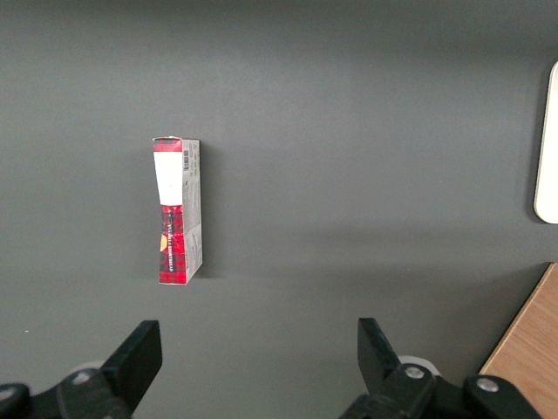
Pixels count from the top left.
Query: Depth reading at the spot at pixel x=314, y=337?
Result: 23.3 in
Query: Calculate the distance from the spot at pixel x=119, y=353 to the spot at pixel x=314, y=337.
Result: 20.5 in
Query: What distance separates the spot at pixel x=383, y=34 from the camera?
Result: 19.5 in
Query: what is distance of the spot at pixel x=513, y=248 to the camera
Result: 22.0 in
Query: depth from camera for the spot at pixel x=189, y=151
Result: 18.3 in
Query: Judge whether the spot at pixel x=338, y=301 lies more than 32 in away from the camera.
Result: no
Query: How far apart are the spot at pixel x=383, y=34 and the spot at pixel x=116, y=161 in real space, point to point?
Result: 17.8 in
